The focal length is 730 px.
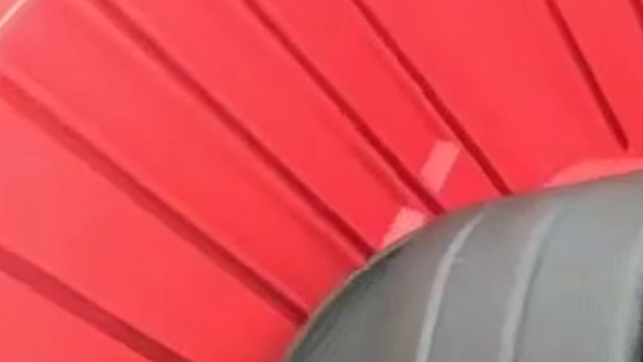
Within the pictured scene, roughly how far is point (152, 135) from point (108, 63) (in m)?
0.021

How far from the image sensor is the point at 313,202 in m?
0.242

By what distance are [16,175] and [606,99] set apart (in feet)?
0.628

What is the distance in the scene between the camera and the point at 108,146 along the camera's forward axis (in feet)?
0.660

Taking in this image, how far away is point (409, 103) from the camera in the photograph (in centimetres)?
26.9

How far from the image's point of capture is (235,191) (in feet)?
0.734

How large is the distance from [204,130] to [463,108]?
106mm

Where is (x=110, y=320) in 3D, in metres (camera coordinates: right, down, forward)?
(-0.054, 0.037, 0.200)

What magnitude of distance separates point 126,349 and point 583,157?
18.9 centimetres

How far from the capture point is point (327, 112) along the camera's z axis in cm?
24.6

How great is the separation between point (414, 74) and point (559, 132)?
6.5 cm

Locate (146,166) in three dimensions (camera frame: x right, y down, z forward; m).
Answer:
(-0.046, -0.003, 0.208)

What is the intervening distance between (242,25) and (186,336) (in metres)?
0.092

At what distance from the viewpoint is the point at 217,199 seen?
0.722 feet

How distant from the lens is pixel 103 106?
20.1cm

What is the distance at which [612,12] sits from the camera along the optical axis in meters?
0.228

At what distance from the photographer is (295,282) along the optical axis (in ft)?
0.775

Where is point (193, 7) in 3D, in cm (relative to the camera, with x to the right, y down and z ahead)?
(-3.4, -4.7, 21.8)
